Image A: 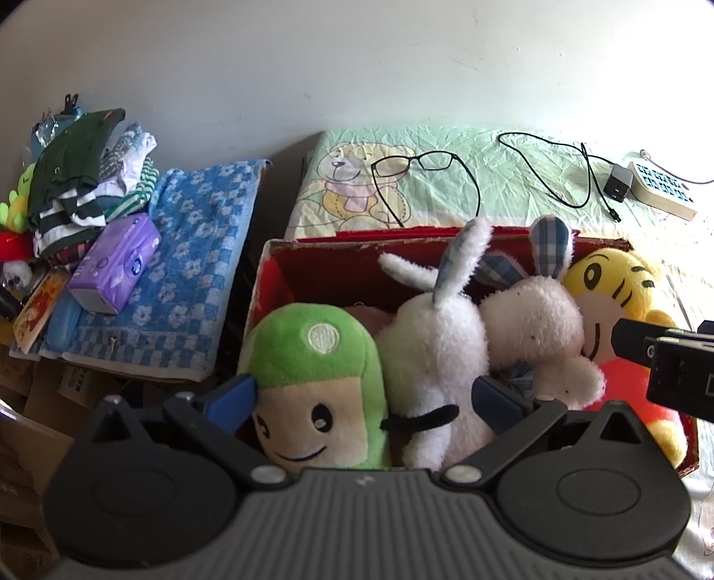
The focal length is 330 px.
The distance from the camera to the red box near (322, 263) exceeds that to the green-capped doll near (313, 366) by ninety-nine millimetres.
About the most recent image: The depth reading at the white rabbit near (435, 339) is one hundred fifty-nine millimetres.
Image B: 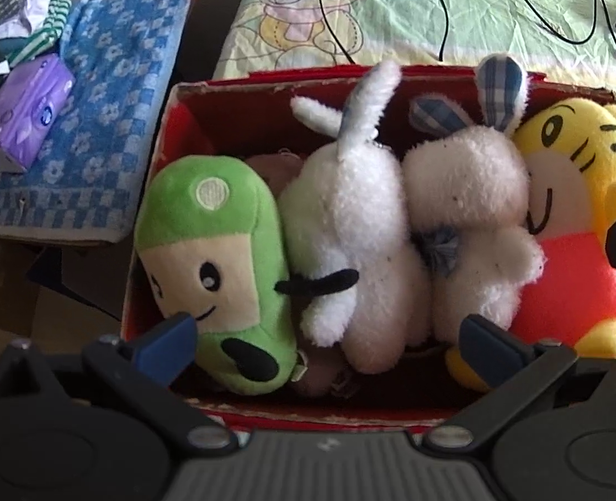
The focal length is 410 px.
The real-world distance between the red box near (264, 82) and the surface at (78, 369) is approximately one hundred ninety-six millimetres.
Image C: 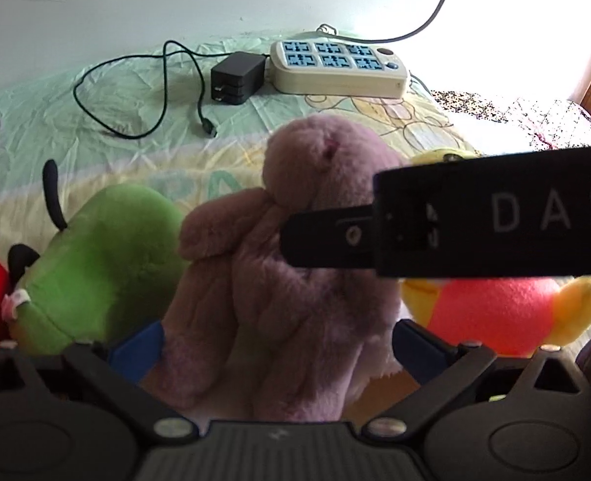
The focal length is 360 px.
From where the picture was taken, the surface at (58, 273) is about one hundred forty-six millimetres away.
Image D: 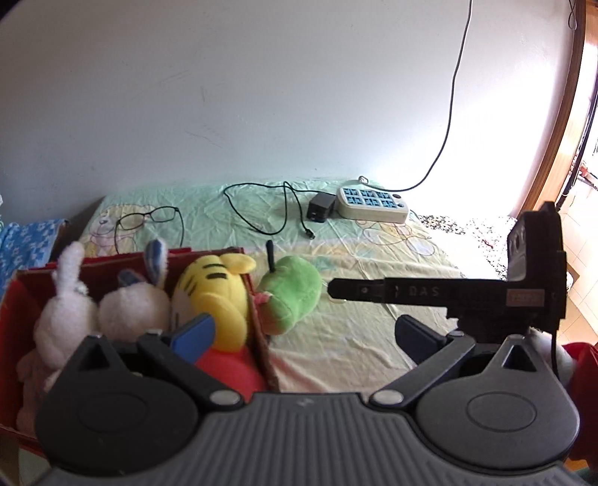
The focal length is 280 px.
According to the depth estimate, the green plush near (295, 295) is three hundred eighteen millimetres from the camera.
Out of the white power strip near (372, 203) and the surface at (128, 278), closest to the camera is the surface at (128, 278).
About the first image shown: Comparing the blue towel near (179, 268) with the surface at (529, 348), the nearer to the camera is the surface at (529, 348).
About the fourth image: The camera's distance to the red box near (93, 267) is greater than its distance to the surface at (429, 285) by seventy millimetres.
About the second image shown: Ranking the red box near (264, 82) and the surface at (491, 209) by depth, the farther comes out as the red box near (264, 82).
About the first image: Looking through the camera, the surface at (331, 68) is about four hundred seventy-two millimetres away.
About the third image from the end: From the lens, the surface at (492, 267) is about one hundred eighty-five millimetres away.
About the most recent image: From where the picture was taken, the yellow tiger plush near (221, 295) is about two hundred two millimetres away.
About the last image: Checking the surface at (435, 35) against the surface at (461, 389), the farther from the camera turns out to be the surface at (435, 35).
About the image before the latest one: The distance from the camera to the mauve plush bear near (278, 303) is one hundred thirty-nine millimetres.
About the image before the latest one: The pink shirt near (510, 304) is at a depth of one hundred seventy-three millimetres.
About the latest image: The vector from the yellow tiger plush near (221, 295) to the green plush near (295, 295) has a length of one hundred twenty-eight millimetres.
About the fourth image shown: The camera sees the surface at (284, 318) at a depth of two hundred eighty-three millimetres.
